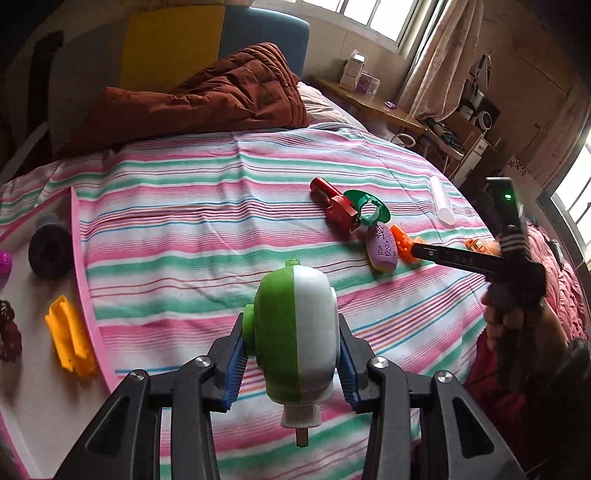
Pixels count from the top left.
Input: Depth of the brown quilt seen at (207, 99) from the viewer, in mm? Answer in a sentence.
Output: The camera is separated from the brown quilt seen at (207, 99) by 308 mm.
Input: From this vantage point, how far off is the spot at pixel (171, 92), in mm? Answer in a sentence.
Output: Relative to the camera, the spot at pixel (171, 92) sits at a depth of 447 mm.
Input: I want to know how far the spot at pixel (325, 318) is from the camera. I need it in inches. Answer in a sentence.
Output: The spot at pixel (325, 318) lies at roughly 3.4 in from the camera.
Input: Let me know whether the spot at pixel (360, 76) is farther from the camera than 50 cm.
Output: Yes
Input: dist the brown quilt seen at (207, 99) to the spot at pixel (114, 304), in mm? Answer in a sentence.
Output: As the crow flies, the brown quilt seen at (207, 99) to the spot at pixel (114, 304) is 355 mm.
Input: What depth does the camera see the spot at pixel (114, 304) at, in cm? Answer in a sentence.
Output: The estimated depth of the spot at pixel (114, 304) from the camera is 15.6 cm.
